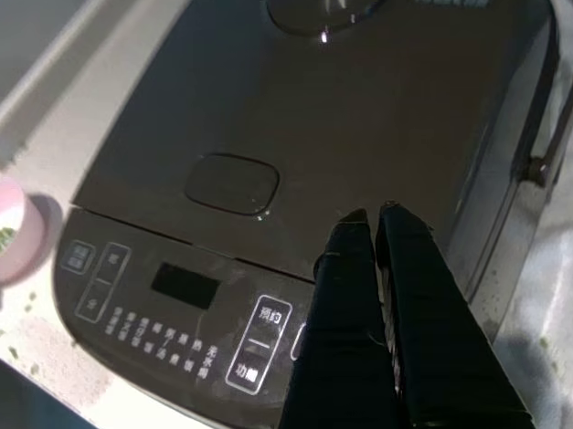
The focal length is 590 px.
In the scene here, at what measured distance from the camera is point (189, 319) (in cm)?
31.3

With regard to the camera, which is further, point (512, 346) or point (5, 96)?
point (5, 96)

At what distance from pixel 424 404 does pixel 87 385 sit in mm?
544

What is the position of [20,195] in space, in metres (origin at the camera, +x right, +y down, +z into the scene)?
(-0.298, -0.020, 0.688)

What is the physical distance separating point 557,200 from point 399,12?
216 millimetres

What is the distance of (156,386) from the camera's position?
0.30 meters

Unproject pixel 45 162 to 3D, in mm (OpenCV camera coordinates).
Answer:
(-300, -64, 766)

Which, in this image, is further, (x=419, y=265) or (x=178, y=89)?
(x=178, y=89)

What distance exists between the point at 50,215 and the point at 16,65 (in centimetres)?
20.1

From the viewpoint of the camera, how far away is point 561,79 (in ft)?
1.18

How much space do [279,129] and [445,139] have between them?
9.6cm

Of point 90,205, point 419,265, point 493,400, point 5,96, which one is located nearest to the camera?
point 493,400

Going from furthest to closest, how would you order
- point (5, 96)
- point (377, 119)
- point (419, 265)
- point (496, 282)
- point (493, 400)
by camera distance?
point (5, 96) → point (496, 282) → point (377, 119) → point (419, 265) → point (493, 400)

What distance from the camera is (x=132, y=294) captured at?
34.0cm

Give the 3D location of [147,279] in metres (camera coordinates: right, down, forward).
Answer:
(-0.078, 0.038, 0.340)

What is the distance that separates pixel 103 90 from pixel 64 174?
0.14m

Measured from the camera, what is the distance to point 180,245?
0.34 metres

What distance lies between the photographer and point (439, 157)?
28.8 centimetres

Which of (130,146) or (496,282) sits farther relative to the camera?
(130,146)

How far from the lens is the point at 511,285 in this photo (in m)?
0.38

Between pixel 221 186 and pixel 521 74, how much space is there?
6.87 inches

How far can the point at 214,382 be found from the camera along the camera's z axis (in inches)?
11.36

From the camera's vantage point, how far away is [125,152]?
0.39 metres
